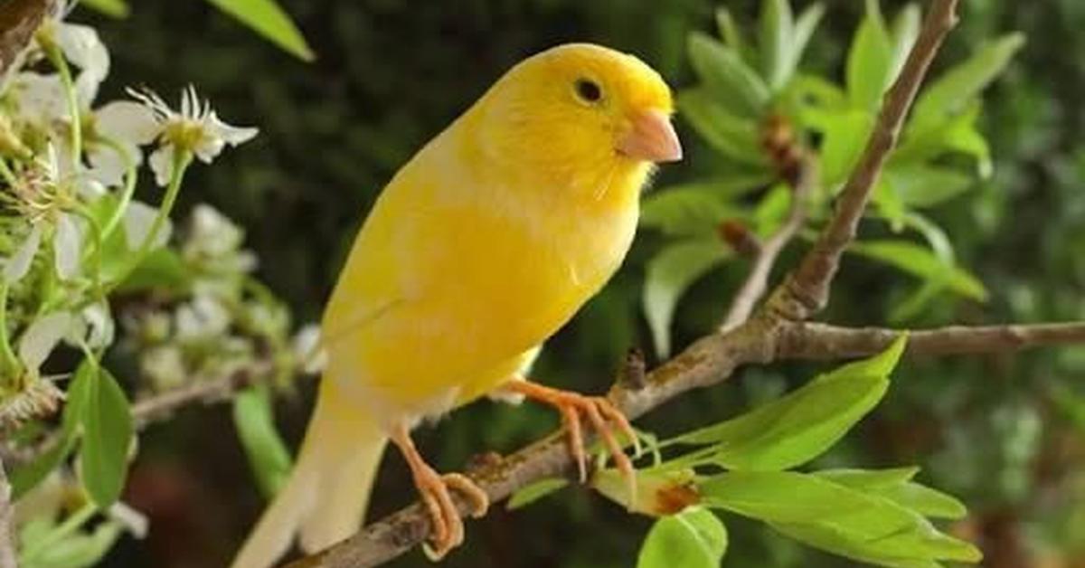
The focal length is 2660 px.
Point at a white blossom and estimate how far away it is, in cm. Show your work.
Location: (185, 130)
Edges: (129, 125), (250, 139)
Apparent span = √((250 − 129)² + (139 − 125)²) = 122 px
True span ≈ 1.6 cm
Depth = focal length × true span / apparent span = 2660 × 1.6 / 122 = 34.9 cm
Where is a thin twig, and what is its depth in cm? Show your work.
Location: (771, 250)
Edges: (731, 329), (815, 162)
Apparent span = √((815 − 731)² + (329 − 162)²) = 187 px
True span ≈ 3.2 cm
Depth = focal length × true span / apparent span = 2660 × 3.2 / 187 = 45.5 cm
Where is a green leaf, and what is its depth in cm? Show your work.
Location: (798, 420)
Edges: (701, 460), (902, 350)
Apparent span = √((902 − 701)² + (460 − 350)²) = 229 px
True span ≈ 3.0 cm
Depth = focal length × true span / apparent span = 2660 × 3.0 / 229 = 34.8 cm
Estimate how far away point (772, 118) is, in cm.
49.9
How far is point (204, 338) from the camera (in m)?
0.49
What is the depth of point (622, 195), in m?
0.36
